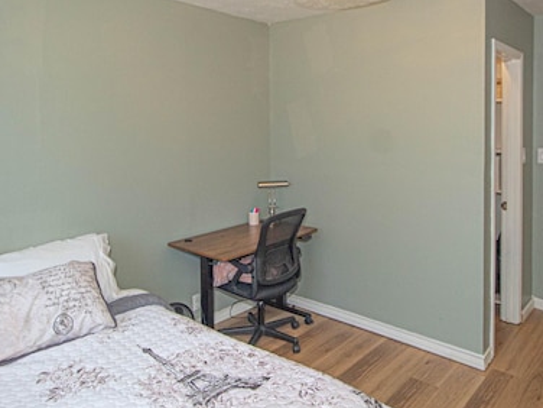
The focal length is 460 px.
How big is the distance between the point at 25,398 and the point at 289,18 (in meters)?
3.08

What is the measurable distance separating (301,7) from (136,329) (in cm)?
245

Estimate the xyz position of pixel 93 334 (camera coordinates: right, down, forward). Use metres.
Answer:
(-0.79, 0.58, 2.14)

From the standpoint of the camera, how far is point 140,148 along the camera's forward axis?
121 inches

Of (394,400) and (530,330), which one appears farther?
(530,330)

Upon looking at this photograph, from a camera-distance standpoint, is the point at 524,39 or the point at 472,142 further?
the point at 524,39

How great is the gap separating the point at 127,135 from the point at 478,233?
2303 millimetres

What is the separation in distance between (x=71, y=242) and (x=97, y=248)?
0.44 feet

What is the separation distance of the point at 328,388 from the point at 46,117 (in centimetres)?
208

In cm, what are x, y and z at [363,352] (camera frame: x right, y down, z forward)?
(64, 102, 318)

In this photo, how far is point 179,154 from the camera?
10.9 feet

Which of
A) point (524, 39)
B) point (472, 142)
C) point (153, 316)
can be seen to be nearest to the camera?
point (153, 316)

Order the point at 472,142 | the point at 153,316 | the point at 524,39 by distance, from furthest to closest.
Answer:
the point at 524,39 → the point at 472,142 → the point at 153,316

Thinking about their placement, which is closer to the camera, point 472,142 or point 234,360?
point 234,360

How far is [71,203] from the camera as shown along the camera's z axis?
109 inches

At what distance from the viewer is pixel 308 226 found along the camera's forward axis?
3823 millimetres

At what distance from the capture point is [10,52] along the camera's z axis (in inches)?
97.3

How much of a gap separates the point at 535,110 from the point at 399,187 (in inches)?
59.2

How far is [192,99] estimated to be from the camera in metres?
3.35

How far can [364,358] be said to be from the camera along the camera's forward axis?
3.10m

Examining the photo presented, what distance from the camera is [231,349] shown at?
1.98 m

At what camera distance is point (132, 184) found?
3058 mm

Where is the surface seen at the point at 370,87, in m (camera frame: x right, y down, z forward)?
(0.71, -0.83, 3.25)
